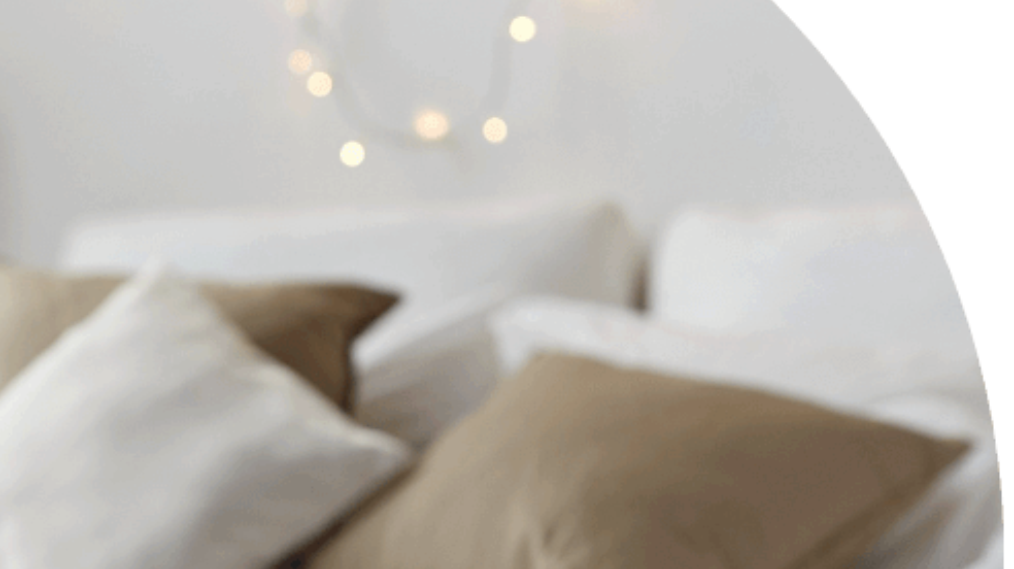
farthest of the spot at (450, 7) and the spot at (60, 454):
The spot at (450, 7)
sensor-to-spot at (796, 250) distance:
213 cm
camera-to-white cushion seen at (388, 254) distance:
237 cm
